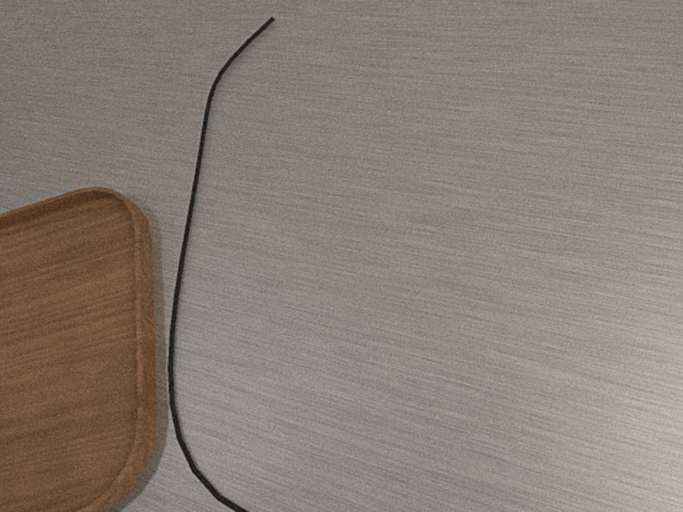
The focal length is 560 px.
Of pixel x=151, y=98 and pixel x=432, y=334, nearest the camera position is pixel x=432, y=334.
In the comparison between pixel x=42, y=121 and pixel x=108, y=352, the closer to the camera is pixel x=108, y=352.
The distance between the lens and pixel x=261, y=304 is 16 in.
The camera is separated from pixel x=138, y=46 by 21 in.
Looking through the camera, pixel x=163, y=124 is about 19 in away.
